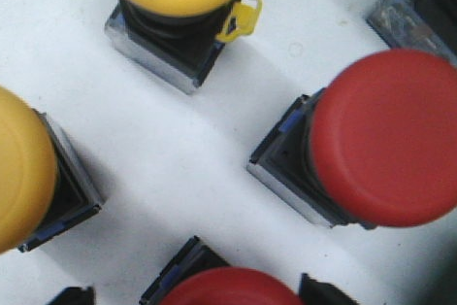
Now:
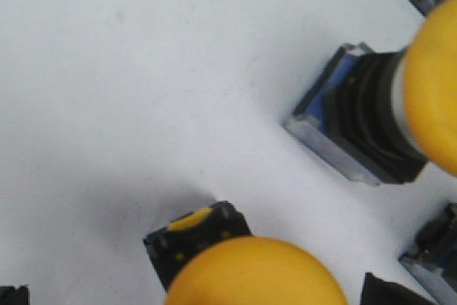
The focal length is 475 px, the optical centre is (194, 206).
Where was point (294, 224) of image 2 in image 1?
[137, 142]
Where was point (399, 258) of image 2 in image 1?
[246, 167]
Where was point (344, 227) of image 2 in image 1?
[189, 141]
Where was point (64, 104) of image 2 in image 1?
out of view
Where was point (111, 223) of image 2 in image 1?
out of view
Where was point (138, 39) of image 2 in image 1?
out of view
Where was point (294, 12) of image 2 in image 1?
out of view
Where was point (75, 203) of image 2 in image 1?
out of view
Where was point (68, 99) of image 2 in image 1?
out of view
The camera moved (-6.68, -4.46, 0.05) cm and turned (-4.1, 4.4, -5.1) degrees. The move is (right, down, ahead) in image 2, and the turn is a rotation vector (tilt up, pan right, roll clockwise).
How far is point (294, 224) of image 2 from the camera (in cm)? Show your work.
Match in image 1: (137, 142)
Lens distortion: small
Corrected for the turn = (137, 142) rotated by (4.1, -4.4, 5.1) degrees = (106, 99)
Disparity in x = 106 - 294 = -188 px
Pixels from centre = 106 - 194 = -88 px
Depth = (focal length * move right - pixels from centre * move ahead) / disparity = (475 * (-6.68) - (-88) * 0.05) / (-188) = (-3173 - (-4.4)) / (-188) = -3168.6 / (-188) = 16.9 cm
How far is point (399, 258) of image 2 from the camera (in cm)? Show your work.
Match in image 1: (246, 167)
Lens distortion: small
Corrected for the turn = (246, 167) rotated by (4.1, -4.4, 5.1) degrees = (214, 136)
Disparity in x = 214 - 399 = -185 px
Pixels from centre = 214 - 194 = 20 px
Depth = (focal length * move right - pixels from centre * move ahead) / disparity = (475 * (-6.68) - 20 * 0.05) / (-185) = (-3173 - 1) / (-185) = -3174 / (-185) = 17.2 cm
